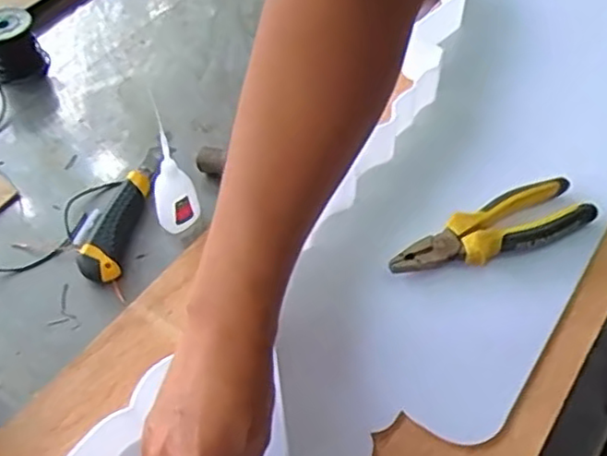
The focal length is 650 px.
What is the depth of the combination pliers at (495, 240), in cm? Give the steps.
Edge pixels: (389, 270), (591, 203)
True span across the view ~ 18.8 cm
Span in pixels = sqrt((591 - 389)**2 + (270 - 203)**2) = 213 px
Distance from the camera = focal length * true span / span in pixels = 650 * 18.8 / 213 = 57.4 cm
